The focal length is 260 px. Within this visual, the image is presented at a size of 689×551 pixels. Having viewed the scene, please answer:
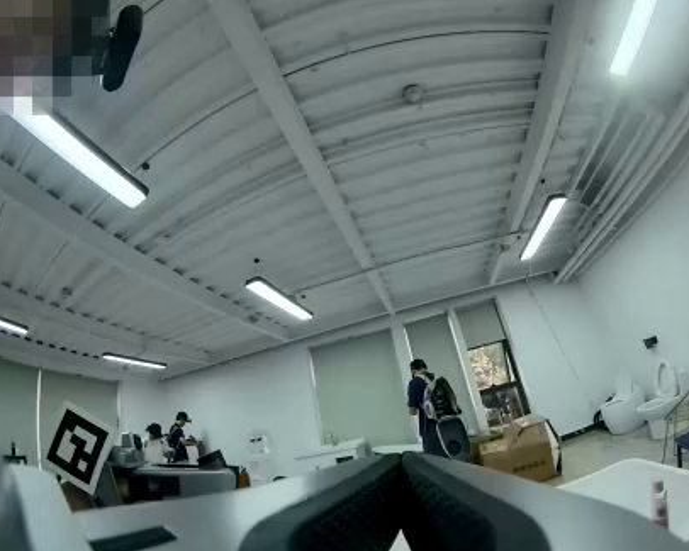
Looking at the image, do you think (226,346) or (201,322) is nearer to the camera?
(201,322)

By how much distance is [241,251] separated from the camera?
2.678 metres

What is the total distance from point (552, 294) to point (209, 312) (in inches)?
213.12

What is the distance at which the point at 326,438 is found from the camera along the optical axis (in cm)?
364.2

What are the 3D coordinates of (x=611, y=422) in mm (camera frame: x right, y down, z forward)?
(3380, 1753, 1790)

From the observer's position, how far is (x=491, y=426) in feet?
9.967

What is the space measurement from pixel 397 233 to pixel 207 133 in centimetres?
193.0

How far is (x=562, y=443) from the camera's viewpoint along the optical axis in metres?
2.292

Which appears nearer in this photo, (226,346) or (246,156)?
(246,156)

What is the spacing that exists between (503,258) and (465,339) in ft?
4.956

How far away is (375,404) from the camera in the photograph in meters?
3.720

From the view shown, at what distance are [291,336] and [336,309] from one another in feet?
3.293

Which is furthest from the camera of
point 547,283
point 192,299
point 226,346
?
point 226,346

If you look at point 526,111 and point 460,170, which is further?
point 460,170

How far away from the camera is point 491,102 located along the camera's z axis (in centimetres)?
153.9

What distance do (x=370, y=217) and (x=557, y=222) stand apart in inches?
97.04

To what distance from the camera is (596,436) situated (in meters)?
1.944

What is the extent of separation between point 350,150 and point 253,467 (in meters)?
4.711

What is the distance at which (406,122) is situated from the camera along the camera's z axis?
1714 millimetres

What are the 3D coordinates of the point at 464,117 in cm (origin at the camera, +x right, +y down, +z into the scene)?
(78.4, -117.9, 165.2)

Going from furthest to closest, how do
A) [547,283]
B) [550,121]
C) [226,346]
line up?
[226,346] > [547,283] > [550,121]

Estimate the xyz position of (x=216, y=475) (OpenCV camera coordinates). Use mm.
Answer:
(-139, 186, 203)

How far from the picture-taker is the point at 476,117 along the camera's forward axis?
164.2 cm
